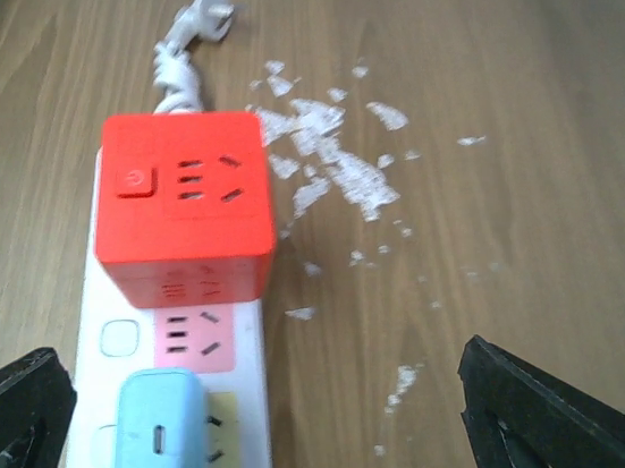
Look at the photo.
Question: I want to know how far the light blue plug at (162, 444) is from the camera. Answer in inches.
Answer: 5.3 in.

Question: Jaw opening for the white button at (119, 335)? Answer in inches.
Answer: 0.6 in.

Question: Could you tell me how far apart the light blue plug at (162, 444) and the white button at (119, 335) really are? Answer in inches.
Answer: 2.5 in.

